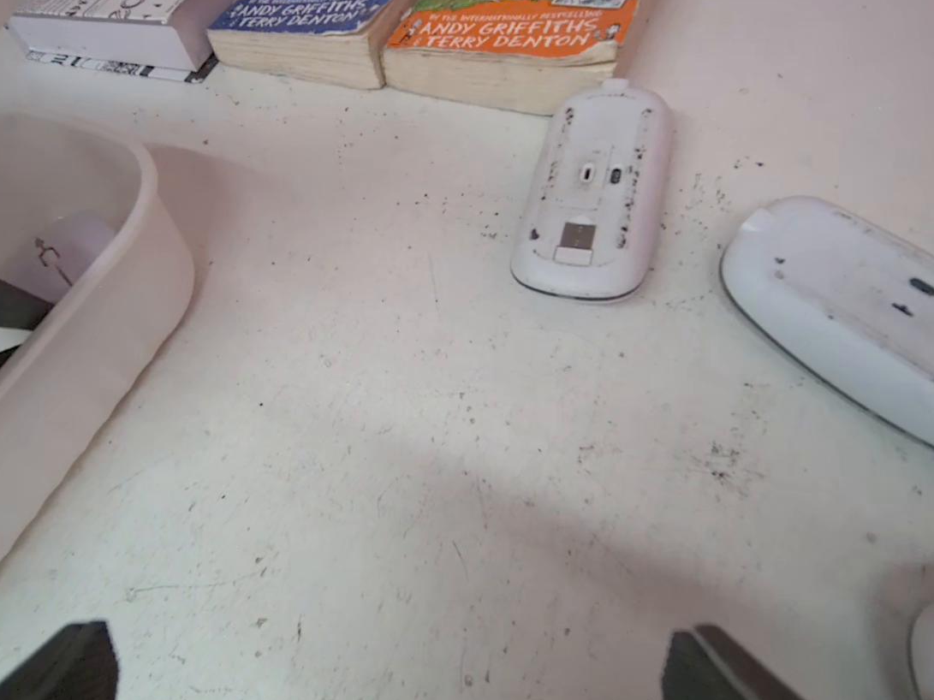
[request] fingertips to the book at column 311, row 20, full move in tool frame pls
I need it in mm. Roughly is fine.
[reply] left by 57; up by 89; forward by 326
